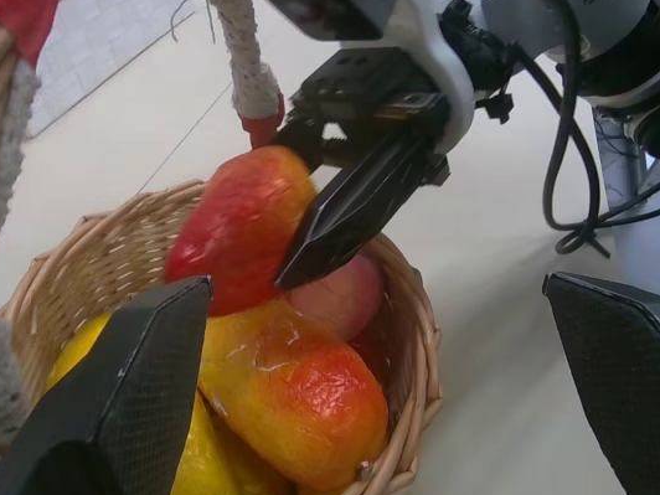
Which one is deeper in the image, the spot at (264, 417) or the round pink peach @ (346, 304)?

Probably the round pink peach @ (346, 304).

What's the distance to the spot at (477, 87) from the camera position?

It's 0.21 m away.

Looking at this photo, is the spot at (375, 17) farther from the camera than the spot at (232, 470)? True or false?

False.

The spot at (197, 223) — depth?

Approximately 0.17 m.

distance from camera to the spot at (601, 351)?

Approximately 0.08 m.

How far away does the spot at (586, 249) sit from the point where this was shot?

Maybe 0.38 m.

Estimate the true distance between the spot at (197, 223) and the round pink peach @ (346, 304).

Estimated: 0.11 m.

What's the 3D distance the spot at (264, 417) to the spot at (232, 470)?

0.04 m

